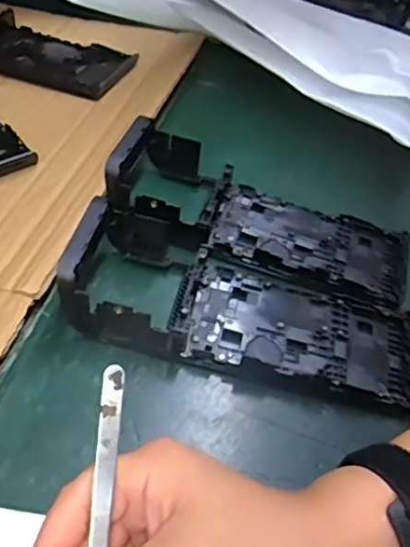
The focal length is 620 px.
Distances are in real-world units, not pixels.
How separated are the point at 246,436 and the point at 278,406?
0.03 metres

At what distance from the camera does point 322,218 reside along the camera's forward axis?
0.47m

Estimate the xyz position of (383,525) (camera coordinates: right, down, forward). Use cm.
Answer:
(6.8, 9.7, 24.2)

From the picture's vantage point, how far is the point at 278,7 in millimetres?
580

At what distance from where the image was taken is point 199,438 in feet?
1.09

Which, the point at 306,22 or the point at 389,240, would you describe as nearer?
the point at 389,240

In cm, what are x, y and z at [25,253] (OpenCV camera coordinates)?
(-11.4, -1.3, 39.2)

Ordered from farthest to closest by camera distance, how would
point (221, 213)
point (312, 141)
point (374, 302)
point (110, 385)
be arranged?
point (312, 141) → point (221, 213) → point (374, 302) → point (110, 385)

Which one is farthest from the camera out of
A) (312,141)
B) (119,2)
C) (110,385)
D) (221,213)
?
(119,2)

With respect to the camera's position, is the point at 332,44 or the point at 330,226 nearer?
the point at 330,226

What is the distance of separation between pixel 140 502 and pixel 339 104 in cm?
36.3

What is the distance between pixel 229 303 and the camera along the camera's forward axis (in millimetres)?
394

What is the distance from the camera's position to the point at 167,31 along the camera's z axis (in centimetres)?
62.7

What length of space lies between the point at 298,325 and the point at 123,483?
0.18 m

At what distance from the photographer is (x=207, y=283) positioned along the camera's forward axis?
40.4 cm

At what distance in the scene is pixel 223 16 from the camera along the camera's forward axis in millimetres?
523

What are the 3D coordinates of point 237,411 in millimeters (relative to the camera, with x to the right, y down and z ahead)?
(18, 77, 348)

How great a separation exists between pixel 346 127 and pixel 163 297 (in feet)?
0.73

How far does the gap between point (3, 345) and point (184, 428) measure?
0.11 metres

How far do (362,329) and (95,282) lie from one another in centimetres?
17.4

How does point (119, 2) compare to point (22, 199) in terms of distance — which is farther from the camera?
point (119, 2)

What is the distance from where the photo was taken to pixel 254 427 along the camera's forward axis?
0.35 m

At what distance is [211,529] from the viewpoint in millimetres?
225
